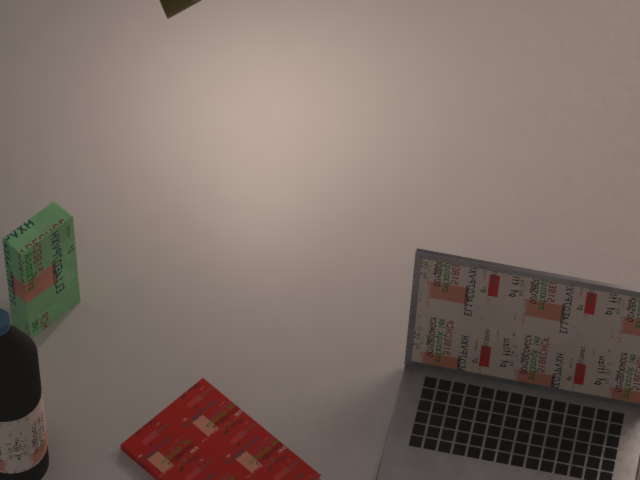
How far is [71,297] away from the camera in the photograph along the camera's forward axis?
155.67 inches

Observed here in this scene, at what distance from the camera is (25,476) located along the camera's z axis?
12.387ft

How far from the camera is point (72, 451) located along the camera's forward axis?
3.83 metres

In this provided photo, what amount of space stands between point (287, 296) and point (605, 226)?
0.45 meters

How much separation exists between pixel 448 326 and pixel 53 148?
656 millimetres

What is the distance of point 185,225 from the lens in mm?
4060

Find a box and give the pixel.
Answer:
[42, 269]

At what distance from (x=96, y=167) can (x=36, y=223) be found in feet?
1.02

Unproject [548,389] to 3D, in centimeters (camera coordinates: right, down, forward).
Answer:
(29.8, 19.5, 388.2)

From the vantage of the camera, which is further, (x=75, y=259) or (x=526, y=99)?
(x=526, y=99)

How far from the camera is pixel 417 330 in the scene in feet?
12.67

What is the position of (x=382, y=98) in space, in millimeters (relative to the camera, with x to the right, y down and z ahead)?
(88, -200, 4203)

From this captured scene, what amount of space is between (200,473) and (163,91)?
2.145ft

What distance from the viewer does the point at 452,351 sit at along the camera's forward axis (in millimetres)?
3874

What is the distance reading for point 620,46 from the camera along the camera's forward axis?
4.27m

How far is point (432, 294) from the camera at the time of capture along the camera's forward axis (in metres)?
3.82
